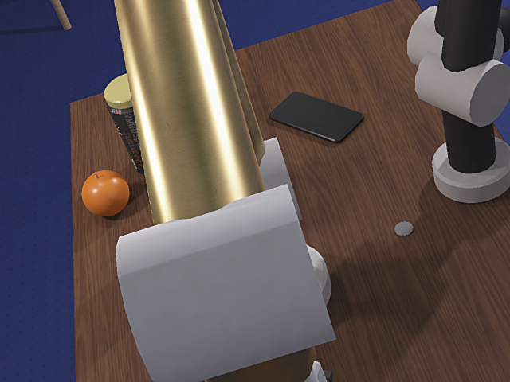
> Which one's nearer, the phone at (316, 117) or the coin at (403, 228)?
Going with the coin.
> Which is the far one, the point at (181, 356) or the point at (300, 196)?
The point at (300, 196) is the more distant one.
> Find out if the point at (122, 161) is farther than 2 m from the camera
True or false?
False.
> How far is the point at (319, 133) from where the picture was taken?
Somewhere near 1.3 m.
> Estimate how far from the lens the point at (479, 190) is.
Around 1.1 m.
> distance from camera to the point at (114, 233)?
I'd estimate 1.3 m.
